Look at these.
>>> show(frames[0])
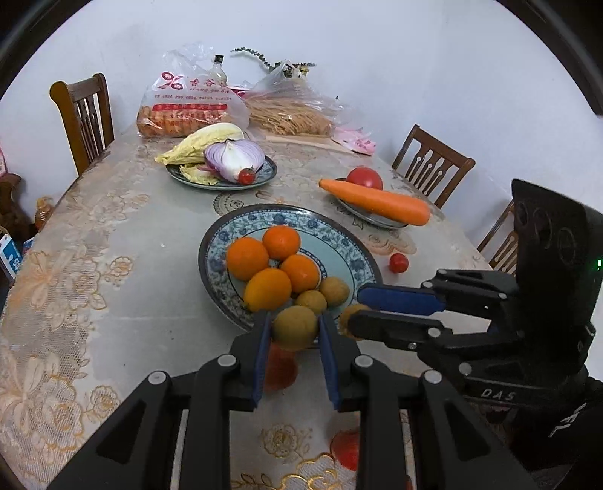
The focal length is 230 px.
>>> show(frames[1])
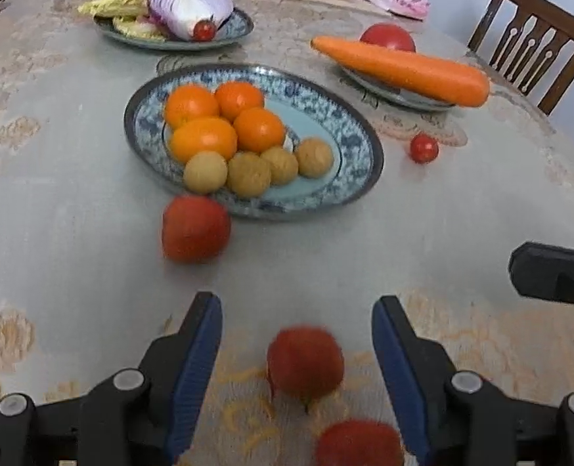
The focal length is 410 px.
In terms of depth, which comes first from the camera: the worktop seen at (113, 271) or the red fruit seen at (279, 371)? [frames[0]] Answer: The red fruit.
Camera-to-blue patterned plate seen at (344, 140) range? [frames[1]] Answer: 28.9 centimeters.
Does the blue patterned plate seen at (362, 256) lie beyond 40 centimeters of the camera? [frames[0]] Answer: Nope.
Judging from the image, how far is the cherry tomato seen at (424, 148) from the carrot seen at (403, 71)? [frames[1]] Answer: 10.1 centimeters.
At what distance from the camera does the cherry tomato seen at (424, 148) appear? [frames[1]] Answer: 29.7 centimeters.
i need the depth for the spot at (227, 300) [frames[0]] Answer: 16.9 centimeters.
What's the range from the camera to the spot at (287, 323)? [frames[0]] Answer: 11.3 centimeters.
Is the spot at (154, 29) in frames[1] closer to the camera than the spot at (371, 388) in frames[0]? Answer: Nope.
